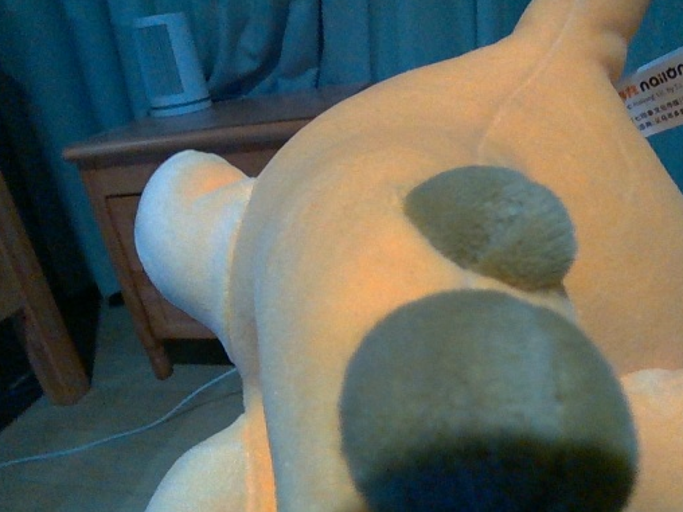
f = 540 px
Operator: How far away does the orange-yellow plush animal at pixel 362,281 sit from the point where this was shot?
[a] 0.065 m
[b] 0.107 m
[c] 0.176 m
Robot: [a]
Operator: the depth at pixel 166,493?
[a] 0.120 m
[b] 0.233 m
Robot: [a]
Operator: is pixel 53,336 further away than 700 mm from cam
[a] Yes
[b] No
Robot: [a]
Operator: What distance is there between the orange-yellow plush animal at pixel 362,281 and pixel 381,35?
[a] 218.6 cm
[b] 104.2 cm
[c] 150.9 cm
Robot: [b]
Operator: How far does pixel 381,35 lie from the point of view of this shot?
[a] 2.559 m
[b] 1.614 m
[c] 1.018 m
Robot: [c]
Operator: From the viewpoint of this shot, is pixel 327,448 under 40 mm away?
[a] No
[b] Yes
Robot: [a]
